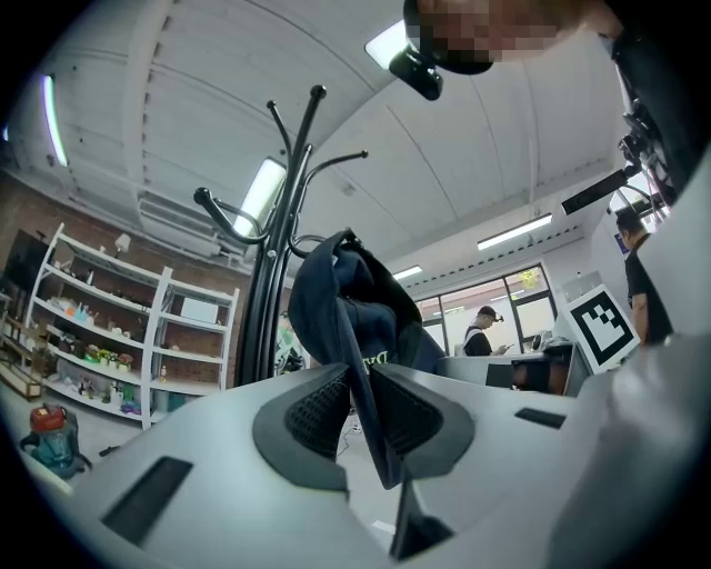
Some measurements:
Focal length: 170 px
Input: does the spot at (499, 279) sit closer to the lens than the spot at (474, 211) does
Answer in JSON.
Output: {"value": false}
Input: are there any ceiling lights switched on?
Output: Yes, several ceiling lights are lit.
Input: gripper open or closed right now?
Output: Closed on some dark fabric.
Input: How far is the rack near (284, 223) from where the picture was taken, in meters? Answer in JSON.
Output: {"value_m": 0.25}
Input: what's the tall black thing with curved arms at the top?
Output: It's a coat stand.
